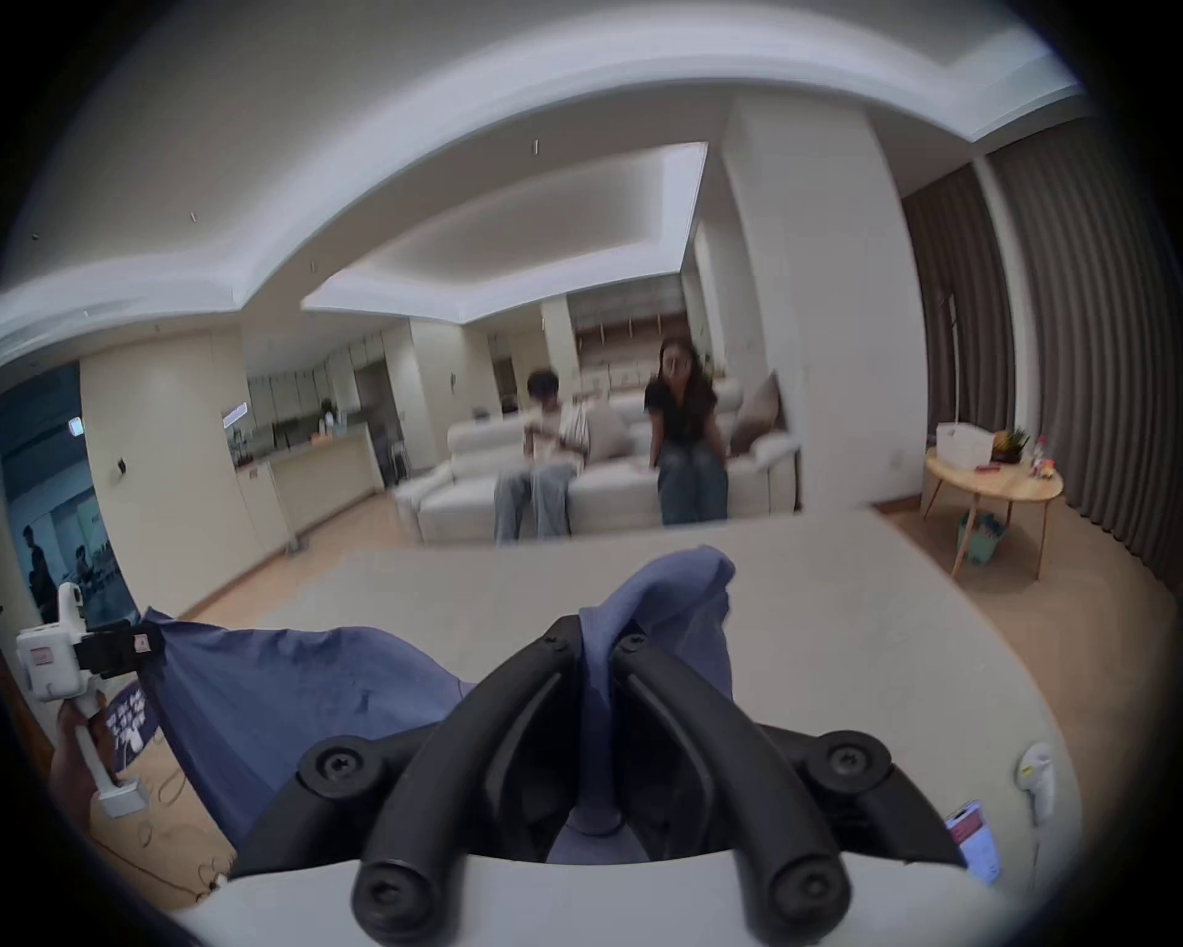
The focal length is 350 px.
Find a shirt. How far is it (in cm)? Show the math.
Pixel: (684, 419)
Opposite edges: (645, 410), (709, 413)
Size in the image = sqrt((709 - 645)^2 + (413 - 410)^2) = 64 px
True size: about 34.9 cm
Distance = focal length * true size / size in the image = 350 * 34.9 / 64 = 190.9 cm
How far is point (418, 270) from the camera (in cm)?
345.5
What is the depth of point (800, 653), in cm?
47.5
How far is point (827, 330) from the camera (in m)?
1.330
